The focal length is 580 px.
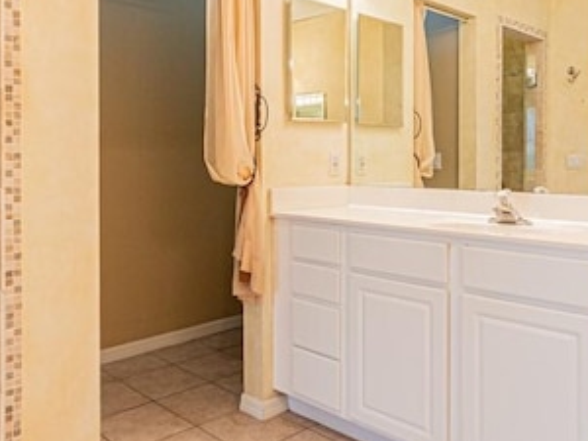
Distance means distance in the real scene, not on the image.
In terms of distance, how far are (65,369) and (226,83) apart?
124 cm

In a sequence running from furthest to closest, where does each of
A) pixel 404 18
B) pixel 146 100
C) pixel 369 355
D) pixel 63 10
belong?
pixel 146 100
pixel 404 18
pixel 369 355
pixel 63 10

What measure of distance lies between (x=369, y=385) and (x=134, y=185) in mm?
1847

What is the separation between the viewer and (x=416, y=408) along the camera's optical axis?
2.12 metres

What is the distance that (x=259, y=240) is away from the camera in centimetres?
250

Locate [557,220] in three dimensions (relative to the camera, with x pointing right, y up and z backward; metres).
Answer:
(1.01, 0.01, -2.30)

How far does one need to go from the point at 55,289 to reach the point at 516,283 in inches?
57.1

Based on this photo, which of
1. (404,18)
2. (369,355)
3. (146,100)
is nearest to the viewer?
(369,355)

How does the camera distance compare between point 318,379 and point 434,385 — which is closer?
point 434,385

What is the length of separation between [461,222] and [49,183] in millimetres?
1564

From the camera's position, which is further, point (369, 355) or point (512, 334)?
point (369, 355)

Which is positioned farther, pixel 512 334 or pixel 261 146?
pixel 261 146

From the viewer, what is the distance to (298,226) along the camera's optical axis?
2.48 m

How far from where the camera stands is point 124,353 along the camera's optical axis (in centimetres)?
339

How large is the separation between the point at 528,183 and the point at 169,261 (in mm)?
2150

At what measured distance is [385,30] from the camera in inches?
109

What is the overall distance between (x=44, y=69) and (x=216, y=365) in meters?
2.03

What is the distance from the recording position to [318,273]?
7.93 feet

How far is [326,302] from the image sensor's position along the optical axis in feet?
7.87

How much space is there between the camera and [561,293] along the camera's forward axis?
1.75m

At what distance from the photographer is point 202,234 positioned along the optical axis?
12.4ft

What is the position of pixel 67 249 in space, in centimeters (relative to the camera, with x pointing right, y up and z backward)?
(-75, -9, -188)

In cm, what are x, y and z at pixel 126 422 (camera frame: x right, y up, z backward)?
(-73, -86, -257)
